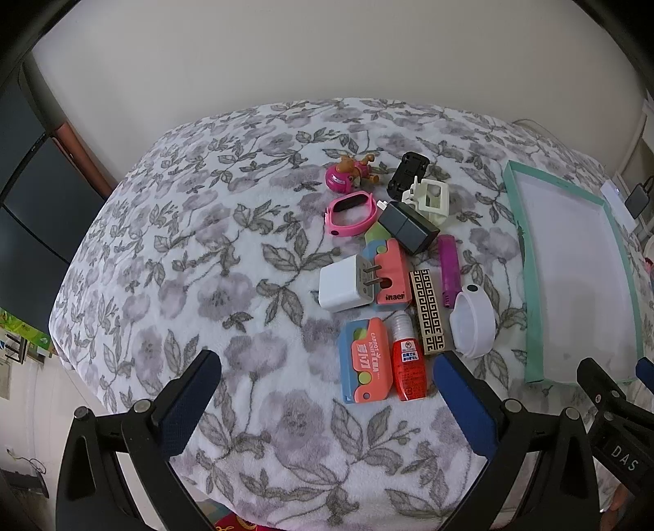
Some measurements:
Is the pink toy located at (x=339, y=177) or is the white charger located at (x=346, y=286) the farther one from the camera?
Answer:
pink toy
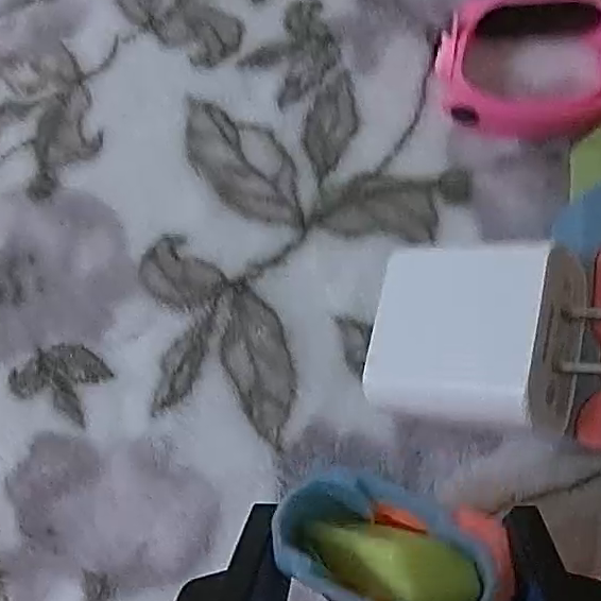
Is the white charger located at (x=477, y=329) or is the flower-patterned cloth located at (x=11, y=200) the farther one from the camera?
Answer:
flower-patterned cloth
